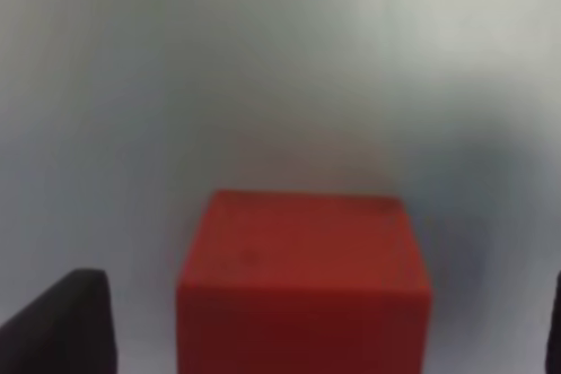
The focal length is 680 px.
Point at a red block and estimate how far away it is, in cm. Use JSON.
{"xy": [305, 297], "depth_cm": 11.2}
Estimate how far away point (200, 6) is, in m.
0.126
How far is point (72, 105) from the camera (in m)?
0.130
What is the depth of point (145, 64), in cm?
12.9
